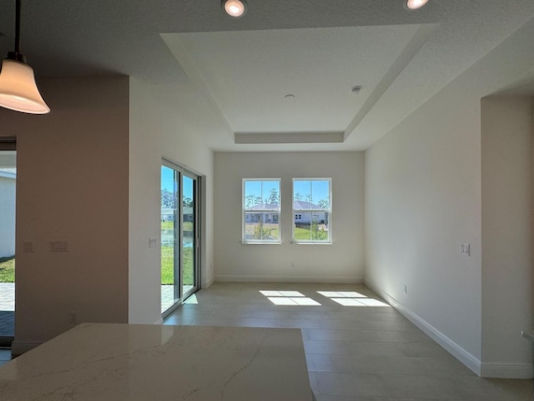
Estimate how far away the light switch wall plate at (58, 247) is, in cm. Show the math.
Edges: (49, 246), (67, 246)
Real size ~ 18.9 cm
Apparent size = 67 - 49 = 18 px
Focal length ~ 260 px
Depth = focal length * real size / apparent size = 260 * 18.9 / 18 = 273.0 cm
